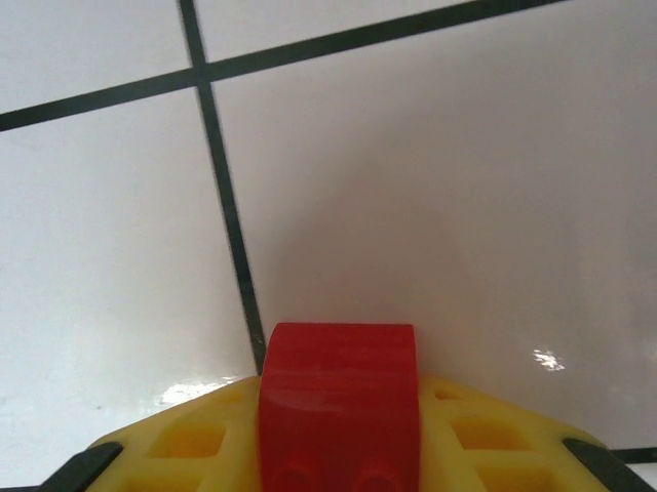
Checking: how far is the spot at 391,423 from my camera right now?
[A] 0.143 m
[B] 0.100 m
[C] 0.070 m
C

Give an estimate of the distance between the spot at 224,95 and the spot at 335,453.
[A] 0.018 m
[B] 0.076 m
[C] 0.030 m
[D] 0.047 m
B

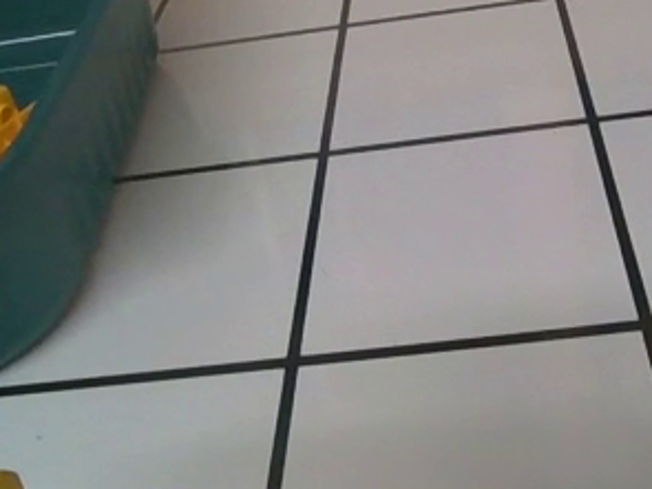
Checking: how far is the spot at 120,479 from my camera right now?
[A] 0.457 m
[B] 0.238 m
[C] 1.696 m
[D] 0.881 m
B

Give an estimate of the distance between the spot at 120,479 and the spot at 226,321.
[A] 0.056 m
[B] 0.097 m
[C] 0.170 m
[D] 0.297 m
A

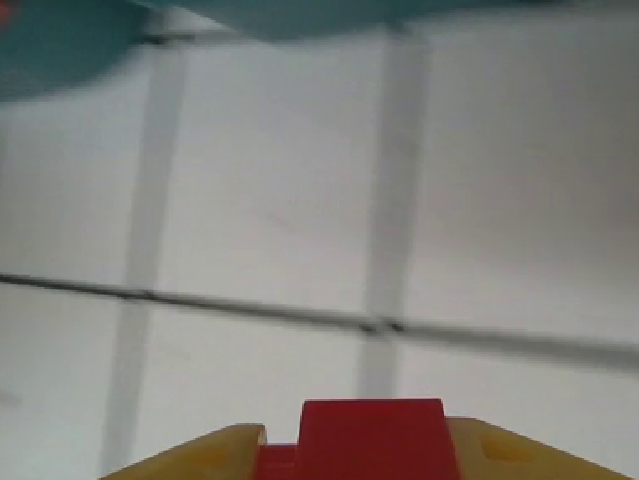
Checking: how far is the spot at 579,271 from my camera right now?
[A] 0.086 m
[B] 0.178 m
[C] 0.042 m
[D] 0.369 m
B

Give an estimate of the distance between the spot at 468,146 and the spot at 81,20.
[A] 0.137 m
[B] 0.264 m
A

